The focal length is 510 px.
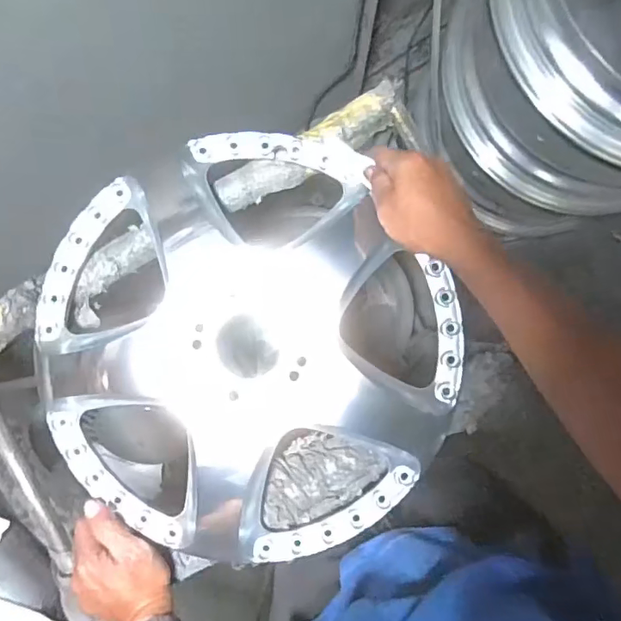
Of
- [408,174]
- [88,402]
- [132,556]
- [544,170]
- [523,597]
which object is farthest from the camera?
[544,170]

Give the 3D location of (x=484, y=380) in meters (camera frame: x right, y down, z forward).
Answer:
(0.188, 0.076, 0.551)

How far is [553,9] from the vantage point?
0.568m

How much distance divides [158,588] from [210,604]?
73.9cm

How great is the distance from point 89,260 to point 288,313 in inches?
8.60

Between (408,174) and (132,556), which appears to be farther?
(132,556)

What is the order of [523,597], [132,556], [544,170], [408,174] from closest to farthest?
1. [523,597]
2. [408,174]
3. [132,556]
4. [544,170]

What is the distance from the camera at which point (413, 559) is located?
485 millimetres

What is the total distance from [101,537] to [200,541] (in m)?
0.107

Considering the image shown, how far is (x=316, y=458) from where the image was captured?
1.816 feet

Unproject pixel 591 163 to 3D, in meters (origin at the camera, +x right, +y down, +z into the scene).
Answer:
(0.391, -0.204, 0.709)

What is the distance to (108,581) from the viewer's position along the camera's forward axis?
479mm

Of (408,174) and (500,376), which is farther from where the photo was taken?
(500,376)

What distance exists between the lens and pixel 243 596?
1106mm

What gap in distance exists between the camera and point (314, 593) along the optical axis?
552 millimetres

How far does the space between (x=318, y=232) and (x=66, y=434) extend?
33.0cm

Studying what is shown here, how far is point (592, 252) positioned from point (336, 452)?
964mm

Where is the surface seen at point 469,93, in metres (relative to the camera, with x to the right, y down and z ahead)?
(0.251, -0.344, 0.805)

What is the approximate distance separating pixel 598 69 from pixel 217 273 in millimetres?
469

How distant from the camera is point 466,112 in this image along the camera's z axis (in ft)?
2.725

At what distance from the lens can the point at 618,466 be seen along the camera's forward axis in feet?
1.156

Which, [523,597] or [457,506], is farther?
[457,506]

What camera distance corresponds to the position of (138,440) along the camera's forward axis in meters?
0.912
